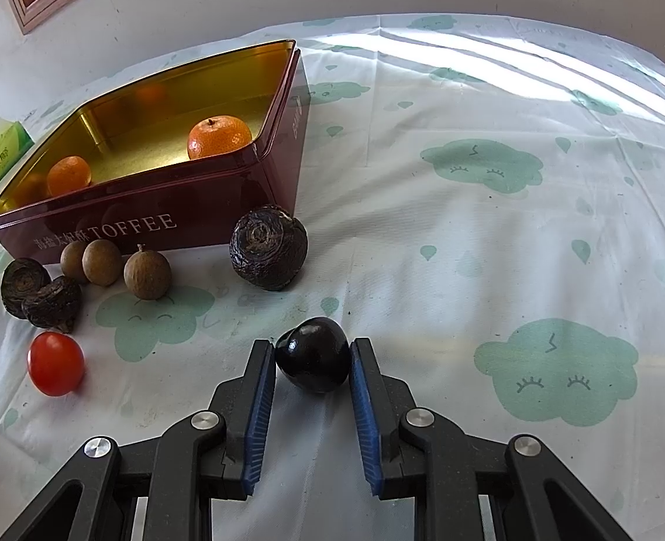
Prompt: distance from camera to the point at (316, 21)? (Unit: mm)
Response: 428 millimetres.

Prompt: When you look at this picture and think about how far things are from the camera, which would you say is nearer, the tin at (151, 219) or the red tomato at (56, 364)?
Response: The red tomato.

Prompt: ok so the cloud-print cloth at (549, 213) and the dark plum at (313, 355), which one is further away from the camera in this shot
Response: Farther: the cloud-print cloth

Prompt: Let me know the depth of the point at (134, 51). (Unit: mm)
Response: Around 615 millimetres.

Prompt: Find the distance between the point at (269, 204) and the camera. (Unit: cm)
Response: Around 16.2 centimetres.

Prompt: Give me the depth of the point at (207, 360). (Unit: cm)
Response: I'd estimate 13.8 centimetres.

